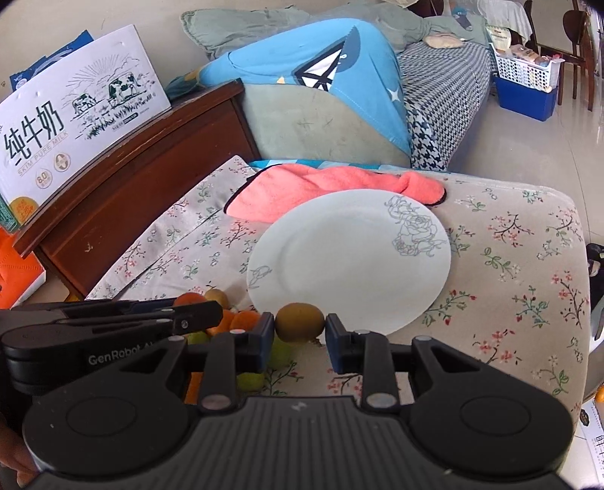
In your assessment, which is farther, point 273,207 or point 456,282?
point 273,207

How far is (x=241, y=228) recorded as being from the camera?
0.388 metres

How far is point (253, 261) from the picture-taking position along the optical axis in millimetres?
300

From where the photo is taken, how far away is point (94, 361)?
80 millimetres

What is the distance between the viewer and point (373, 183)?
1.126 ft

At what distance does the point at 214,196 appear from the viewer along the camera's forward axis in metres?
0.466

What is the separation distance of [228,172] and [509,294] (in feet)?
1.559

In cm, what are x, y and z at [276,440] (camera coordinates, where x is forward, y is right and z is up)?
(4.5, -0.4, -3.6)

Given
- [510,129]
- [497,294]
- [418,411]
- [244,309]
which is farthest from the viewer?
[510,129]

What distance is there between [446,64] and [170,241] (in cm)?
101.1

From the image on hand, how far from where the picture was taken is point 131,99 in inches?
14.68

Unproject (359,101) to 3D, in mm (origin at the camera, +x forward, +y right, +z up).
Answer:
(359, 89, 222)

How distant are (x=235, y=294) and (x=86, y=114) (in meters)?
0.391

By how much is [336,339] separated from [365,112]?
36.6 cm

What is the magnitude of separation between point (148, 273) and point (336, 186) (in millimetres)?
305

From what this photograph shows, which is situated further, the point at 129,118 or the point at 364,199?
the point at 129,118

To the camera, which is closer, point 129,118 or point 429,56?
point 129,118

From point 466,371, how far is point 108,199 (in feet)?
1.531

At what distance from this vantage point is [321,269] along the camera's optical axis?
0.914 feet

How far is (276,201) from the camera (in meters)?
0.373

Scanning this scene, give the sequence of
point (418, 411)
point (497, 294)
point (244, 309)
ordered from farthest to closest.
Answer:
1. point (244, 309)
2. point (497, 294)
3. point (418, 411)

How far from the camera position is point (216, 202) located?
0.460 metres

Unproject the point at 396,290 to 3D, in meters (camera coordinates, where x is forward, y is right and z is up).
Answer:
(0.232, 0.086, -0.032)
